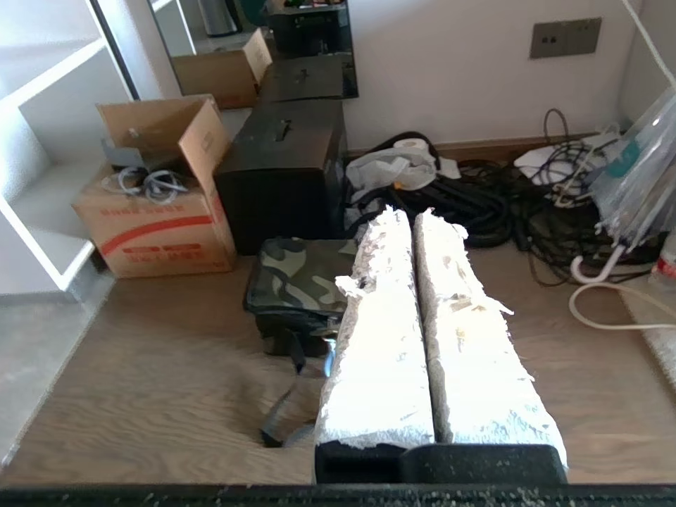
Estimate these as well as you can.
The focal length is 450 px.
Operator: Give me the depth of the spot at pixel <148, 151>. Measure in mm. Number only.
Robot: 1091
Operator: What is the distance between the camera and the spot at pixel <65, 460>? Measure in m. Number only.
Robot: 0.833
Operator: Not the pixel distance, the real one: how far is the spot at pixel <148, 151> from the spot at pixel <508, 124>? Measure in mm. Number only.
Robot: 999
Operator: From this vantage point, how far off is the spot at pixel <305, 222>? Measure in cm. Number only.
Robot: 109.7
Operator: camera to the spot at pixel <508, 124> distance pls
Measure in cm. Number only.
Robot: 133.4
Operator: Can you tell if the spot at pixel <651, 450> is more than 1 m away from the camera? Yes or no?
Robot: no
